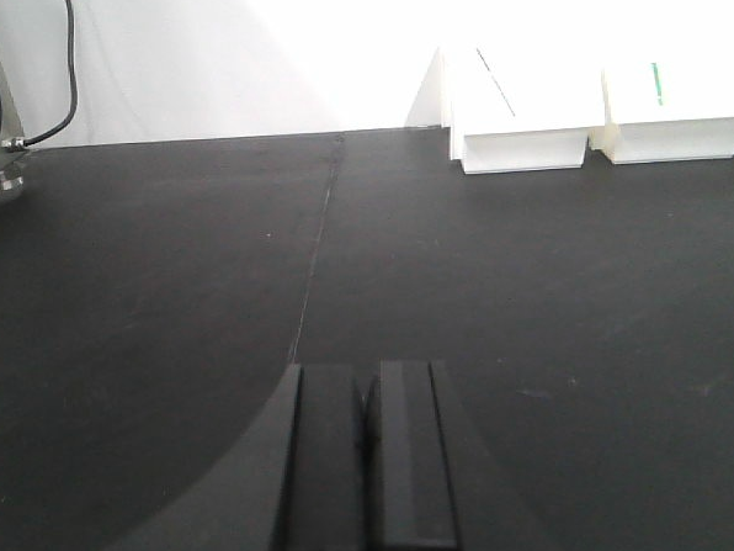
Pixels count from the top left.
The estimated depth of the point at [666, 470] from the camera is 304 mm.
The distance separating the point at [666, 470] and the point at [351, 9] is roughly 681 mm.
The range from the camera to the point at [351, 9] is 791 mm.
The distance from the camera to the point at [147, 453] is 341 mm.
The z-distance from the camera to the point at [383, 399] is 99 mm.
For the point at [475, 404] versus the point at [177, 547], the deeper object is the point at [475, 404].
